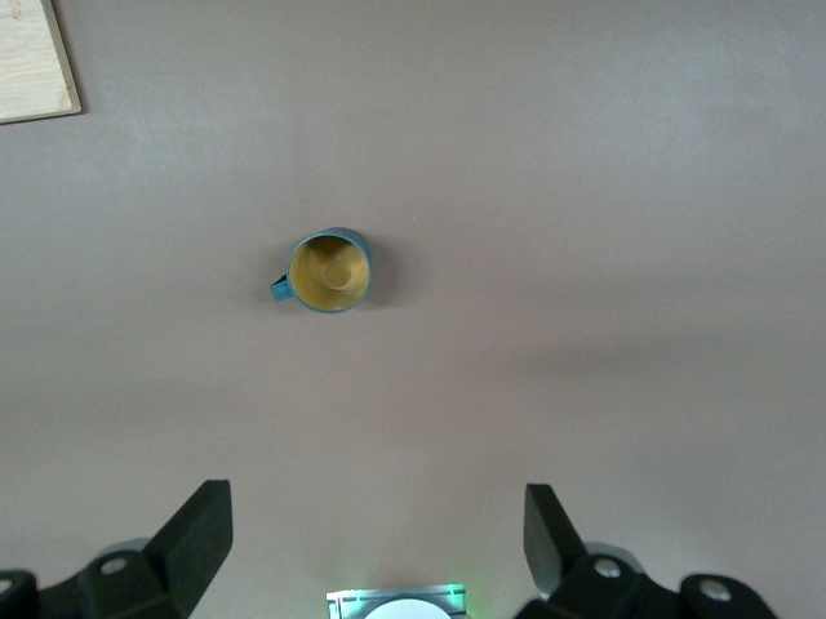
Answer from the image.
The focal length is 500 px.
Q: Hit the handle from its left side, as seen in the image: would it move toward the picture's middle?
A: yes
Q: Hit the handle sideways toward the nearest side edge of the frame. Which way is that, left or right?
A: left
